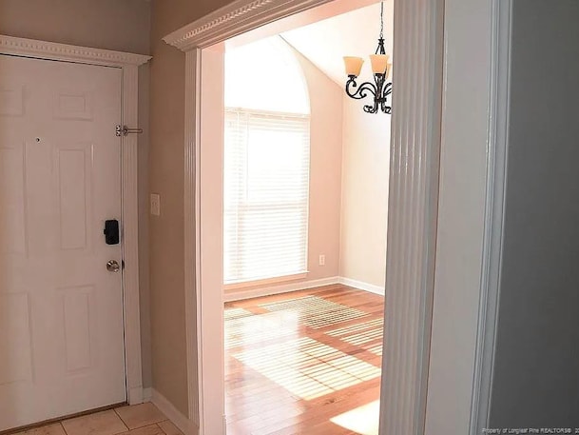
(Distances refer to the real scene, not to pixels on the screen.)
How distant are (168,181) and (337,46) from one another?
297 cm

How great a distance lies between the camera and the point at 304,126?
5.79 metres

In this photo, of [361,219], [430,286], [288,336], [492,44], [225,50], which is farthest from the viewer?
[361,219]

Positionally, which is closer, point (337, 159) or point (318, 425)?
point (318, 425)

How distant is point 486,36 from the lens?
111cm

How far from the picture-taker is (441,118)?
1276 millimetres

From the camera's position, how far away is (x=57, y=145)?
2.74 m

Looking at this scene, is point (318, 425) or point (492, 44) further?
point (318, 425)

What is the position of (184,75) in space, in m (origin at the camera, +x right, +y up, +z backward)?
(-0.54, 0.73, -2.62)

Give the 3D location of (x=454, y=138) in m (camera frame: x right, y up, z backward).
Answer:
(0.39, 0.18, -1.19)

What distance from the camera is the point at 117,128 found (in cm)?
291

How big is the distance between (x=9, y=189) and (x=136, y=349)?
1170 mm

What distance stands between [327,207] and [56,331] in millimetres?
3837

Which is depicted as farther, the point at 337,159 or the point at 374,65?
the point at 337,159

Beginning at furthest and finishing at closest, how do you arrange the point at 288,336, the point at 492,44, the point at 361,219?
the point at 361,219, the point at 288,336, the point at 492,44

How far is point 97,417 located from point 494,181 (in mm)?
2660

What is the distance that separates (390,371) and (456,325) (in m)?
0.34

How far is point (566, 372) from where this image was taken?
138cm

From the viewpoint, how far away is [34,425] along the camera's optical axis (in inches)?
110

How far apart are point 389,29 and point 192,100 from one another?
256cm

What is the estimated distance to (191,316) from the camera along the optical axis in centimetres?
265

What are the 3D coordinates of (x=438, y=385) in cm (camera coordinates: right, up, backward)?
(37, -42, -126)

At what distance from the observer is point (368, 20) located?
438 centimetres
